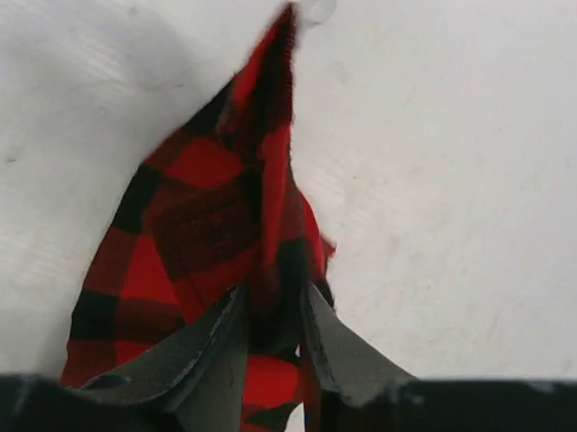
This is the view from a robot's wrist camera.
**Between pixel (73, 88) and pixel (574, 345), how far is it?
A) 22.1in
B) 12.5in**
A

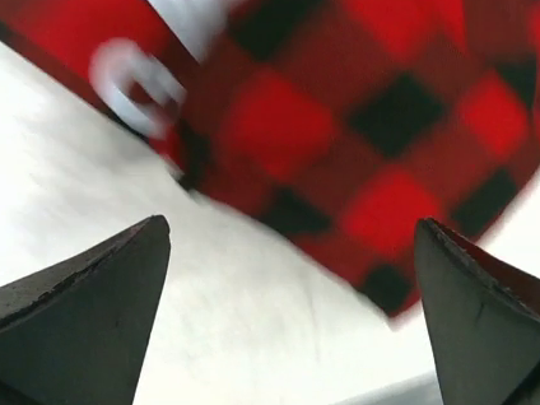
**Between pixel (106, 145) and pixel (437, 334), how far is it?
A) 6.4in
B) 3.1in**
A

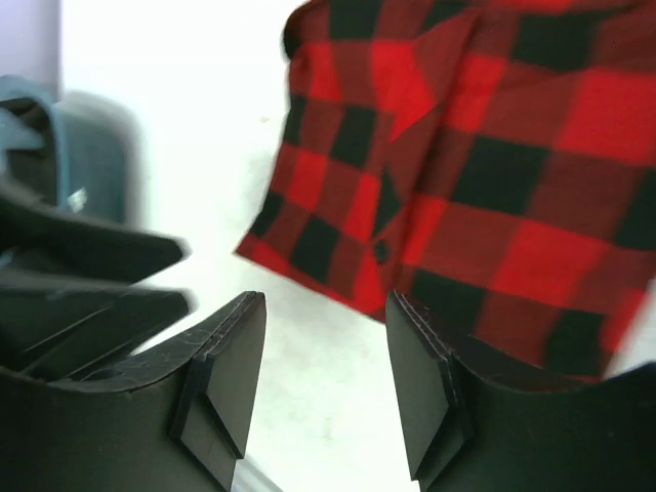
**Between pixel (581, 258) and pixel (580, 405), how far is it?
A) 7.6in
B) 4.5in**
A

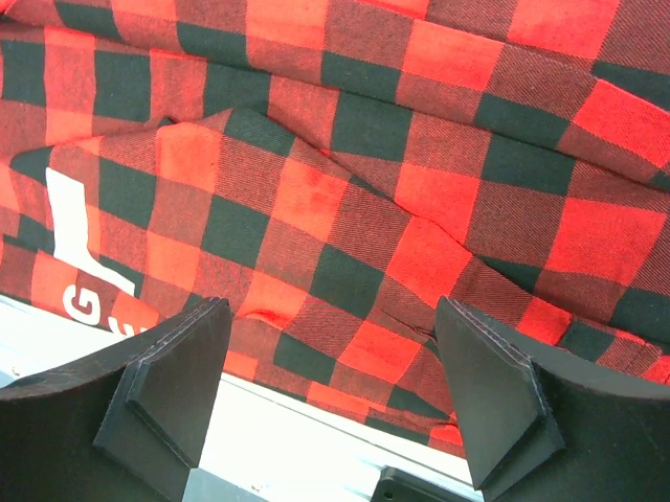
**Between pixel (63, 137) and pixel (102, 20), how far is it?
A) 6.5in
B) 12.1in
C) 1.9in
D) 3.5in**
D

